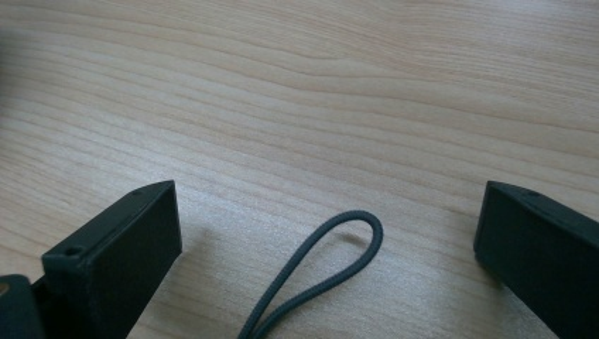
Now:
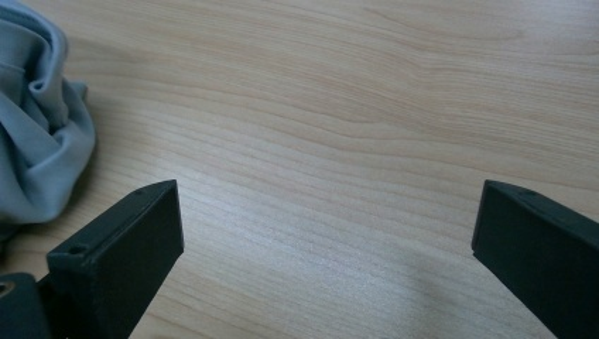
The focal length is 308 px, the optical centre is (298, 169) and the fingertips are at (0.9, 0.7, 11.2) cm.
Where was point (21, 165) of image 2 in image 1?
out of view
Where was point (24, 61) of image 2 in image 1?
out of view
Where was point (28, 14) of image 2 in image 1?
out of view
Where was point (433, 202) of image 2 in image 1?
[405, 147]
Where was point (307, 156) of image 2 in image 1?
[256, 96]
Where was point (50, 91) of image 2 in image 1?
out of view
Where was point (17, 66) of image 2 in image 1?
out of view
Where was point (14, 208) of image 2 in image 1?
out of view
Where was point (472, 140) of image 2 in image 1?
[452, 78]
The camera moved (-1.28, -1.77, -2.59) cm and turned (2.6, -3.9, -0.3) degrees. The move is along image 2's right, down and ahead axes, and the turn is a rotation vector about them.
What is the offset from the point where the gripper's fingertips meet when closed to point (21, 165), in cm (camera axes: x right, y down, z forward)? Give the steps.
In image 1: out of view, so can't triangulate
Depth by eye ≈ 13.4 cm
Right of the camera ≈ -12.2 cm
Down from the camera ≈ -0.1 cm
From the fingertips = (right, down, depth) - fingertips = (-12.2, -0.1, 13.4) - (0.9, 0.7, 11.2) = (-13.1, -0.8, 2.2) cm
Would closing now pinch that exact spot? no
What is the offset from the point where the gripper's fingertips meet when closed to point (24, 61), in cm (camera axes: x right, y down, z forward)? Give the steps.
In image 1: out of view, so can't triangulate
Depth by eye ≈ 13.3 cm
Right of the camera = (x - centre x) * depth / focal length = (24 - 298) * 13.3 / 308 = -11.8 cm
Down from the camera = (y - centre y) * depth / focal length = (61 - 169) * 13.3 / 308 = -4.7 cm
From the fingertips = (right, down, depth) - fingertips = (-11.8, -4.7, 13.3) - (0.9, 0.7, 11.2) = (-12.7, -5.4, 2.1) cm
Would closing now pinch that exact spot? no
